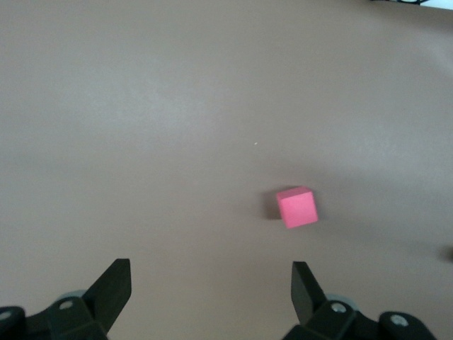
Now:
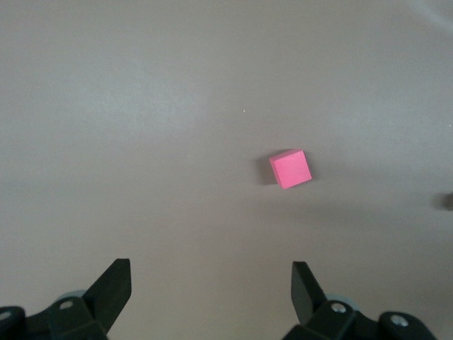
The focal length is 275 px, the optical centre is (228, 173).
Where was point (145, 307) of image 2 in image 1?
[135, 329]
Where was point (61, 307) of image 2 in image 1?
on the gripper
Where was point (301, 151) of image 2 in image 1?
[309, 192]
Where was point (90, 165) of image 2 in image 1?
[96, 182]
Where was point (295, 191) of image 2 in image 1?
[299, 229]
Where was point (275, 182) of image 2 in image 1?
[280, 218]
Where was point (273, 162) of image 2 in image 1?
[280, 200]
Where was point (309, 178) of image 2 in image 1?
[315, 219]
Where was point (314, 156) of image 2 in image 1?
[322, 195]
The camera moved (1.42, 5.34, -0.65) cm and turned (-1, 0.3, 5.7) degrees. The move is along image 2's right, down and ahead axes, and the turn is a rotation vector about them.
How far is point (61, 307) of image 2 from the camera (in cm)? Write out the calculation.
Match in image 1: it moves with the camera, so can't triangulate
Depth by eye ≈ 10.2 cm
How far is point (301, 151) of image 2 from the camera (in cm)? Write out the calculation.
Match in image 1: (309, 192)
Lens distortion: small
Corrected for the turn = (309, 192) rotated by (1, -0.3, -5.7) degrees = (309, 179)
Shift in y = 179 - 151 = 28 px
Pixels from centre = 179 - 173 = 6 px
Depth = (focal length * move down - pixels from centre * move ahead) / shift = (275 * 5.34 - 6 * (-0.65)) / 28 = (1468.5 - (-3.9)) / 28 = 1472.4 / 28 = 52.6 cm
